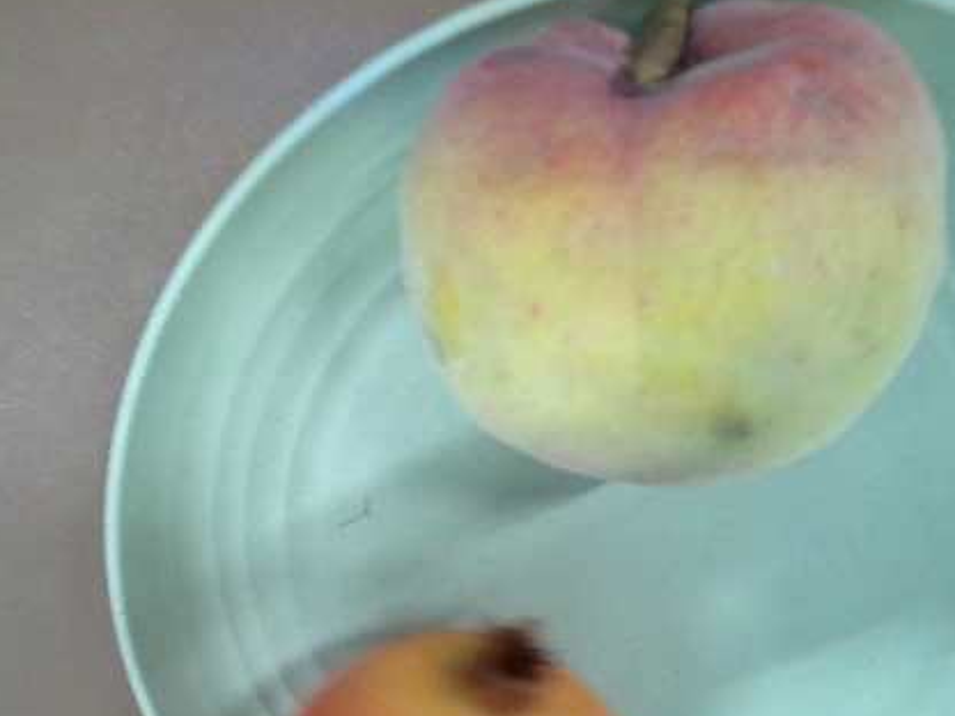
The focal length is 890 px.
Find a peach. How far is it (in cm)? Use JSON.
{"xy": [676, 232], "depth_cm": 11.7}
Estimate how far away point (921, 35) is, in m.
0.148
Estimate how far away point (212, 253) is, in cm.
17.2
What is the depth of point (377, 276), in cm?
18.4
